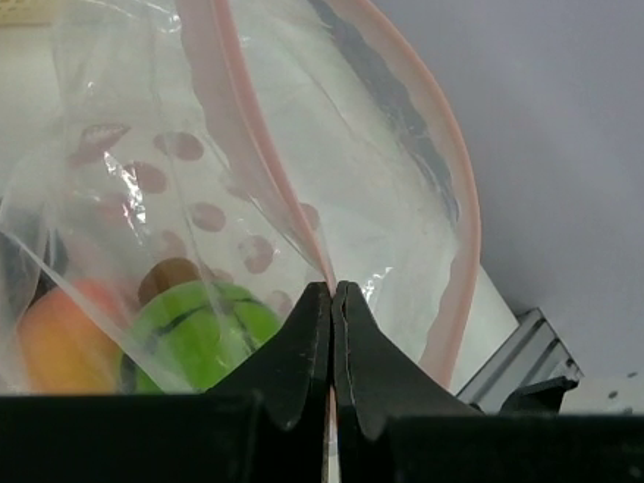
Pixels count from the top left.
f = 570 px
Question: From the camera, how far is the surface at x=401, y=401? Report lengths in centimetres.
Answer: 7.8 centimetres

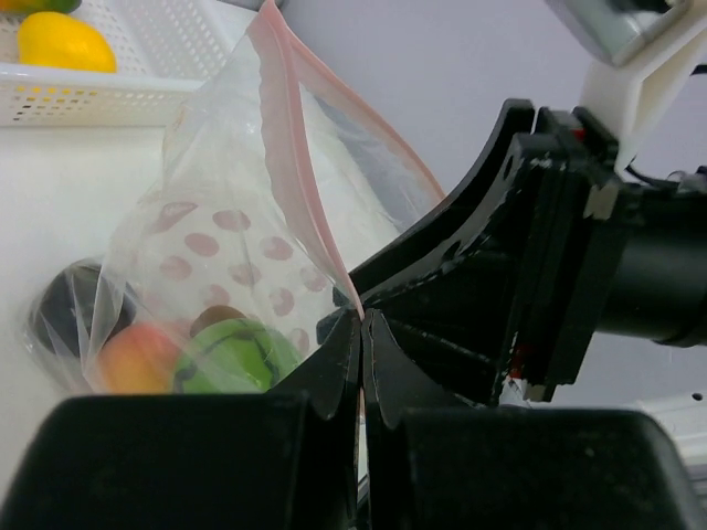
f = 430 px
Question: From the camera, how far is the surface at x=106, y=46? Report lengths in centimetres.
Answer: 40.3 centimetres

